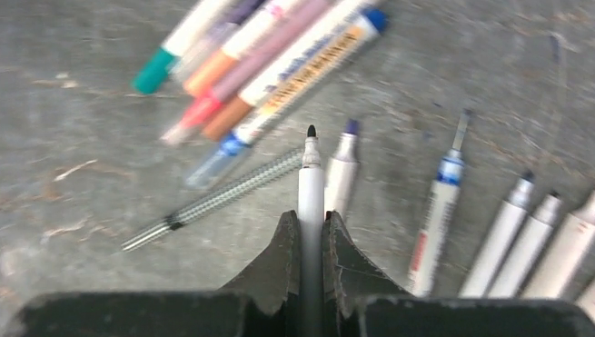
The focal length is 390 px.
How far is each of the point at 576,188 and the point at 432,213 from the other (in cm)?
6.4

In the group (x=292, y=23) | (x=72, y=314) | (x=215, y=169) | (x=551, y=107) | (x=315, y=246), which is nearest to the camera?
(x=72, y=314)

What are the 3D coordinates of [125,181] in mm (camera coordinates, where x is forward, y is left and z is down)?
(245, 104, 8)

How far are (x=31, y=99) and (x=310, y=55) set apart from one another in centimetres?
19.1

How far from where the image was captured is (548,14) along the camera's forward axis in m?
0.166

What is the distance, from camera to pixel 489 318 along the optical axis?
3.2cm

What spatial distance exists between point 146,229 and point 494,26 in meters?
0.218

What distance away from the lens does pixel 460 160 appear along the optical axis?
0.179 metres

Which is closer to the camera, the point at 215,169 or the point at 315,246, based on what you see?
the point at 315,246

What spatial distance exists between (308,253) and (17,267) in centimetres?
26.8

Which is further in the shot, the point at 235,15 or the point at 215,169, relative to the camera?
the point at 215,169

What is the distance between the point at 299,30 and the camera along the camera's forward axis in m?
0.193

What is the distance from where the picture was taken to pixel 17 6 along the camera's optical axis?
25.7 cm

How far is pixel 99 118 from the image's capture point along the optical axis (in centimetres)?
24.6

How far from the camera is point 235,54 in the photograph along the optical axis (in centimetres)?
20.3

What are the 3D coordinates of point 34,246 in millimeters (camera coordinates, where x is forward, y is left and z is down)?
(275, 179, 53)

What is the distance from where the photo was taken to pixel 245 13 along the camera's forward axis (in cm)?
20.2

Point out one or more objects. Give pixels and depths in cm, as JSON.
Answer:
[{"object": "uncapped pen", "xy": [310, 170], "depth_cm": 13.7}]
